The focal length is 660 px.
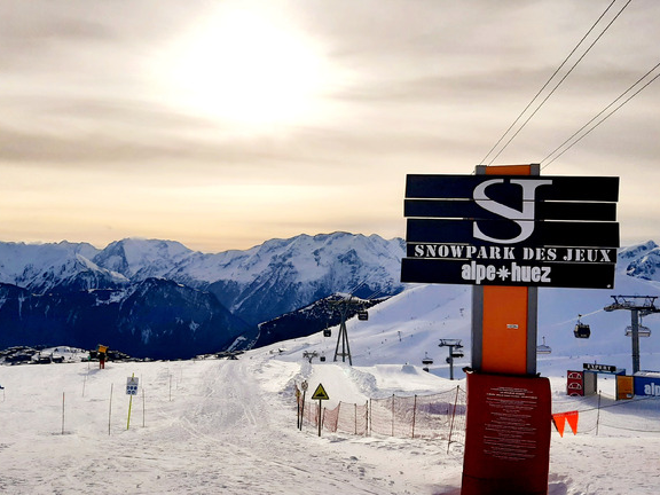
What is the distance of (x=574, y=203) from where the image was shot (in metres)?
20.8

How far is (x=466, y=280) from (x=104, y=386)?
41082 mm

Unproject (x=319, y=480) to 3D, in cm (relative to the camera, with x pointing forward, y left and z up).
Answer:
(2064, 34, -724)

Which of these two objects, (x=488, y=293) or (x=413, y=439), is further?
(x=413, y=439)

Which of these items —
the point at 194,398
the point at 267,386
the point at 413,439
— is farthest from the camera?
the point at 267,386

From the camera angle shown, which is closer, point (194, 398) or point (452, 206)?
point (452, 206)

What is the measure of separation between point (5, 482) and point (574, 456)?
732 inches

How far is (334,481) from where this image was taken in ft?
67.6

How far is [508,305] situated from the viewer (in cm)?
2116

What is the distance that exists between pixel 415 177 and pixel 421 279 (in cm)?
327

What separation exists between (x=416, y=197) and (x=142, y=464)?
1271cm

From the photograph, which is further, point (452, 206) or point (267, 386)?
point (267, 386)

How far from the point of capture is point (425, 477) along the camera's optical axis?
2286 centimetres

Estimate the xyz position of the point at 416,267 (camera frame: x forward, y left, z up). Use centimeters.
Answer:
(2103, -271, -63)

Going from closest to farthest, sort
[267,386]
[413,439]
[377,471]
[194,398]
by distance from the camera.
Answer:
[377,471]
[413,439]
[194,398]
[267,386]

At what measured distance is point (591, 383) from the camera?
59885 mm

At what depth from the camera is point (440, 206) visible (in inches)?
832

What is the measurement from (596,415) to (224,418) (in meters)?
29.1

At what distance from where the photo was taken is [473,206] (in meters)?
21.0

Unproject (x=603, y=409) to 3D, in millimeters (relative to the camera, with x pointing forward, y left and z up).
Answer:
(53607, -21494, -12780)

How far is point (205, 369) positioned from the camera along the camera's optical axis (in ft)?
228

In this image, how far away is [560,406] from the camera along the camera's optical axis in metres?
55.0

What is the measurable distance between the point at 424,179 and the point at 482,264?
10.6 feet
